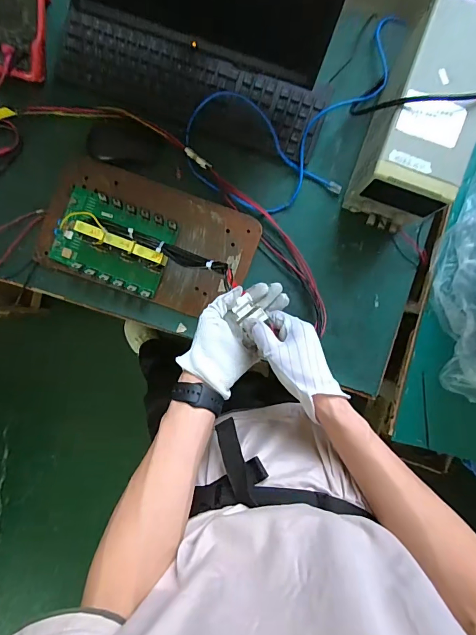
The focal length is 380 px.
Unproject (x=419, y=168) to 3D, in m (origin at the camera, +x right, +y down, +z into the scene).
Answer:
(0.228, -0.187, 0.479)

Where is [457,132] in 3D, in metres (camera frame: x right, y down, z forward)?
(0.275, -0.231, 0.477)

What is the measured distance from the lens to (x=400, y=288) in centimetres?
63.1

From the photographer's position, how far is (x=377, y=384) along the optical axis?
2.044ft

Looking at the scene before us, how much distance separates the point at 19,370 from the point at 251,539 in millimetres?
1367

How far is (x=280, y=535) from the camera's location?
1.097 ft

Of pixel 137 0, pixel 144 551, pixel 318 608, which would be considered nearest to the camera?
pixel 318 608

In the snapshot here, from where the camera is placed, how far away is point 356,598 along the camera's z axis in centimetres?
26.3

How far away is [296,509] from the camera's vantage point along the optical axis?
355mm

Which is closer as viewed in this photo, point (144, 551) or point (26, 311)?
point (144, 551)

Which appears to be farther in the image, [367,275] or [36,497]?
[36,497]

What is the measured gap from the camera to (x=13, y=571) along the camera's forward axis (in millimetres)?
1375

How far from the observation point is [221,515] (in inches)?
14.79

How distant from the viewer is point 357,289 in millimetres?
640

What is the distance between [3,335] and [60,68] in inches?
42.99

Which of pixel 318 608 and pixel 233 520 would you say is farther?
pixel 233 520

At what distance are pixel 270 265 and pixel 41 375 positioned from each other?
1.179 meters

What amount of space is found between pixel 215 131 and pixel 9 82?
0.337m

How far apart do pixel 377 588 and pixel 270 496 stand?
149 mm

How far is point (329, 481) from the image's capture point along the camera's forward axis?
1.381 ft

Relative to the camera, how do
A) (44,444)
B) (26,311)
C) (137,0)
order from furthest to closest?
(44,444) > (26,311) > (137,0)

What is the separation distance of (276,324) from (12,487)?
4.606 feet

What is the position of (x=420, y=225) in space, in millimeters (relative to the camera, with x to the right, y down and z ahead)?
(300, -152, 627)
